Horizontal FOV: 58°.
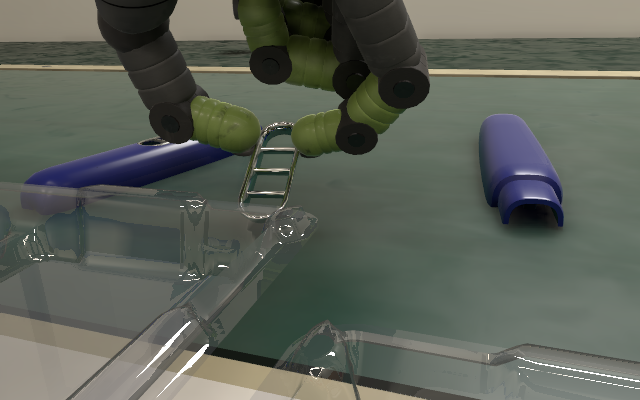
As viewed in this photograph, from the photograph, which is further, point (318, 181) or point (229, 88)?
point (229, 88)

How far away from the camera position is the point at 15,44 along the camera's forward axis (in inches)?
40.82

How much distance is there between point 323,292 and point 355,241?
0.034 meters

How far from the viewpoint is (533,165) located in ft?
0.685

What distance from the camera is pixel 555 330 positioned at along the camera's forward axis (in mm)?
135

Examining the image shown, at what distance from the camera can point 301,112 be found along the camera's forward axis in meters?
0.383

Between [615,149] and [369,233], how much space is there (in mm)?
152

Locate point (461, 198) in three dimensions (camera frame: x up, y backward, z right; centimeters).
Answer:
(0.1, -21.9, 5.4)

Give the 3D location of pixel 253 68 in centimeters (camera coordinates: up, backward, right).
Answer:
(4.4, -19.5, -2.2)

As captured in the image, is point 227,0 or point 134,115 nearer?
point 134,115

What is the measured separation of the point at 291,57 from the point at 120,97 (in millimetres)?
315

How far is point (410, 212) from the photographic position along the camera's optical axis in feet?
0.681

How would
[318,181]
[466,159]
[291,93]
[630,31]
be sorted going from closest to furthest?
[318,181], [466,159], [291,93], [630,31]

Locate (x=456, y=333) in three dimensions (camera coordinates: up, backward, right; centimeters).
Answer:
(-3.1, -13.5, 3.2)

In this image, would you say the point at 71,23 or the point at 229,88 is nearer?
the point at 229,88

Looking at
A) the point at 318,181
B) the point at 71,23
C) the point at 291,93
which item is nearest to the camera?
the point at 318,181

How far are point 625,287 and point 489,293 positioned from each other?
1.41 inches

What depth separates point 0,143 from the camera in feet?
1.087

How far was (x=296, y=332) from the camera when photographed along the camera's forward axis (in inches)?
5.43

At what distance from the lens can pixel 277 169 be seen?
0.660 feet

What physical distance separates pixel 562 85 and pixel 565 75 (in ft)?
0.134

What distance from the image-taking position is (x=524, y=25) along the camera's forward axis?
2.600 feet

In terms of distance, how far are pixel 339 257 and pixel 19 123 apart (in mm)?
299
